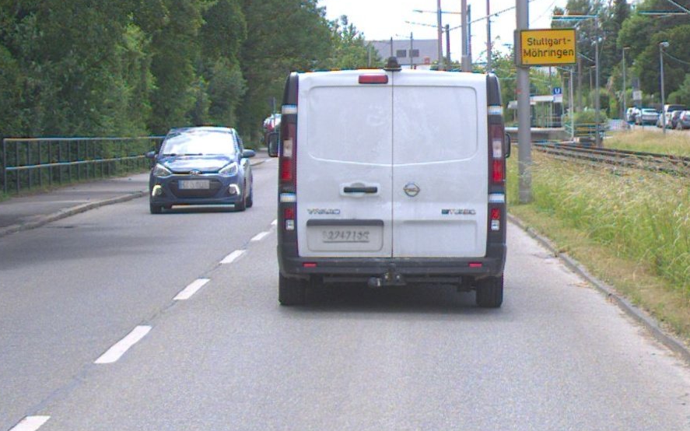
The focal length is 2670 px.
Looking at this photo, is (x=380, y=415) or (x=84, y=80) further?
(x=84, y=80)

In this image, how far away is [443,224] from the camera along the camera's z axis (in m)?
20.5

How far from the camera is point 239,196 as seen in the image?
154 ft

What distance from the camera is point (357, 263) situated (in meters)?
20.5

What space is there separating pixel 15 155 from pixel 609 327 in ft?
118

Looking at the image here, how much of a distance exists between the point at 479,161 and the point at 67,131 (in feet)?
155

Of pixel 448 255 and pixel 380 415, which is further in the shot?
pixel 448 255

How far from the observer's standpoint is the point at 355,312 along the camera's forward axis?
2145 cm

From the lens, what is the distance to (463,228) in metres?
20.5

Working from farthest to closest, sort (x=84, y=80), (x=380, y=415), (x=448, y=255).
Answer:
(x=84, y=80), (x=448, y=255), (x=380, y=415)

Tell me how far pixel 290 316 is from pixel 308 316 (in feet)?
0.48

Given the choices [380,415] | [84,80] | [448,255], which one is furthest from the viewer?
[84,80]

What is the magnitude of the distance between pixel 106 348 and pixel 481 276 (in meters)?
3.54

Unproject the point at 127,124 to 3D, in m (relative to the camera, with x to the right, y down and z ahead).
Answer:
(-6.06, -2.50, 74.26)

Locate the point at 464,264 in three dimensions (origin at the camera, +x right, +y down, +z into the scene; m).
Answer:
(0.91, 0.37, 20.49)

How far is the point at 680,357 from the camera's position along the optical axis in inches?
714

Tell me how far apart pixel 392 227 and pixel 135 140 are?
55933 millimetres

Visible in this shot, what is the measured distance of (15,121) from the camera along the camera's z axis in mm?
55299

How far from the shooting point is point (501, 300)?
2116 cm

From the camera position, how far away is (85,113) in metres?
66.9

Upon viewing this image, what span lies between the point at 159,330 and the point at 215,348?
155cm

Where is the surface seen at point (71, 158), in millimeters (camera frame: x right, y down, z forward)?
(-6597, -1380, 64677)
